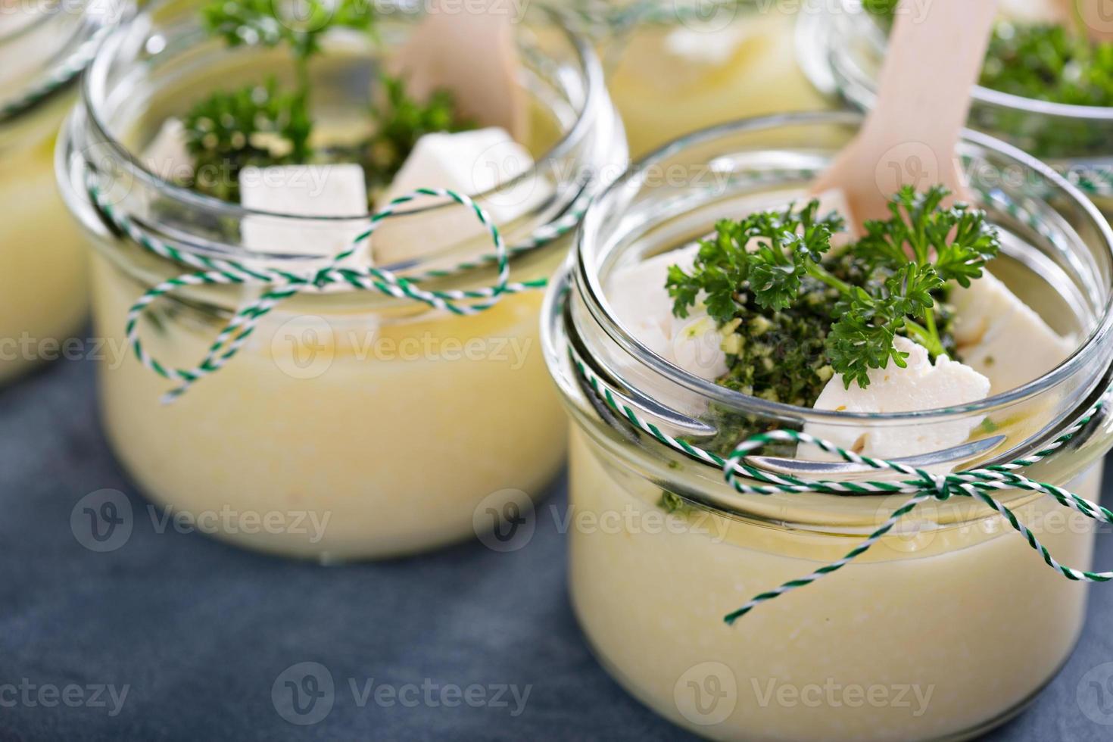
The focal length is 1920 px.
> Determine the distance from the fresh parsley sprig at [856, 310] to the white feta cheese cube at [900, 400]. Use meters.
Around 0.014 meters.
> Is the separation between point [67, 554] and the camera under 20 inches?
yep
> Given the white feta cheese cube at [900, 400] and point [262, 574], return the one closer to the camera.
The white feta cheese cube at [900, 400], it seems.
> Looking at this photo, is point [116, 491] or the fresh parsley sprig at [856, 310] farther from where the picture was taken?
point [116, 491]
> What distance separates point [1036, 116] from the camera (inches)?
I'd estimate 13.1 inches.
